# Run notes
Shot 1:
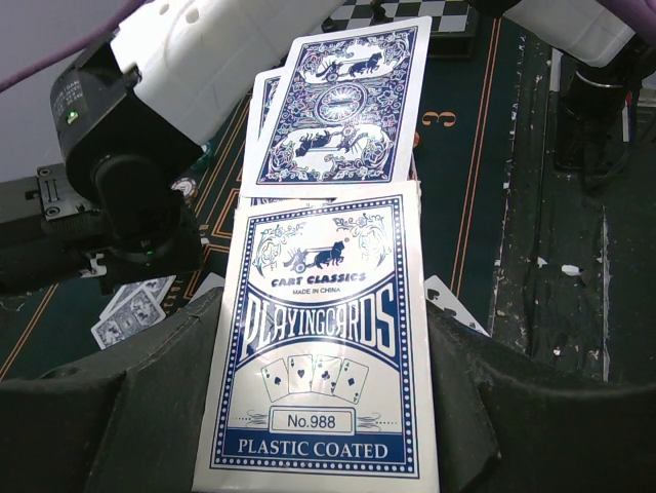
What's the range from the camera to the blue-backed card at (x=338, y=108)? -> approximately 156 millimeters
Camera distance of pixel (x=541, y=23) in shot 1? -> approximately 316 millimeters
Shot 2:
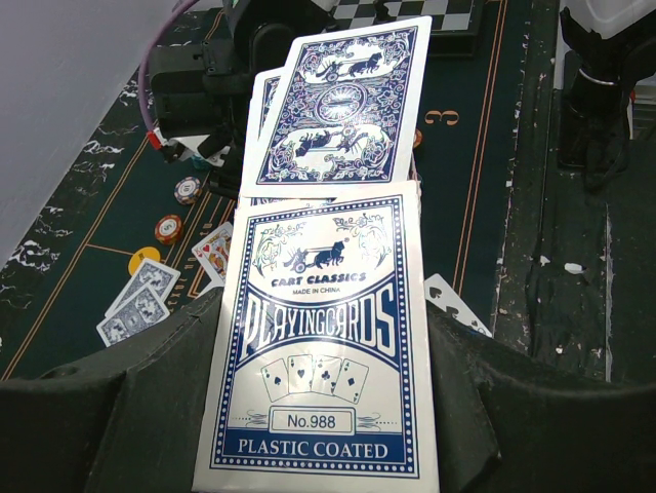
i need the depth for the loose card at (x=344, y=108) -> approximately 155 millimeters
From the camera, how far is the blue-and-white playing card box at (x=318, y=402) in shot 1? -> approximately 107 millimeters
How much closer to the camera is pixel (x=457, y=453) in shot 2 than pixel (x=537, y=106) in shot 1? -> 444 millimeters
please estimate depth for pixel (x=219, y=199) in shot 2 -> approximately 573 millimeters
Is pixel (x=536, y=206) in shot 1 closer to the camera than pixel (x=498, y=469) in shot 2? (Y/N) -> N
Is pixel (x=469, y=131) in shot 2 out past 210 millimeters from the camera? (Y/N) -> Y
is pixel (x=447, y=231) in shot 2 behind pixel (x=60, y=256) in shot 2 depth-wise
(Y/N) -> N
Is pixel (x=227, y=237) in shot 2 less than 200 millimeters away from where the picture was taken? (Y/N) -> N
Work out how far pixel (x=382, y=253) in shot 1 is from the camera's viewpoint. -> approximately 121 millimeters
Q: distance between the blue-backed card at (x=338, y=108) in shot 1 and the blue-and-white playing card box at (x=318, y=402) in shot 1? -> approximately 108 millimeters
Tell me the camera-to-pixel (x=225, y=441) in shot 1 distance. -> approximately 108 millimeters
